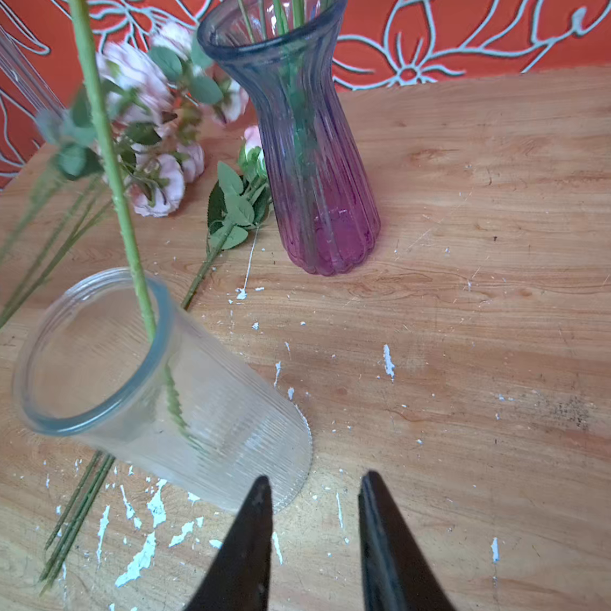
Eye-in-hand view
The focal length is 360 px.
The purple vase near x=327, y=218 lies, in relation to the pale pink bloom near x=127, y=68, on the right side of it in the image.
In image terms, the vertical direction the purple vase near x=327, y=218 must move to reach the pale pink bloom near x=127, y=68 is up.
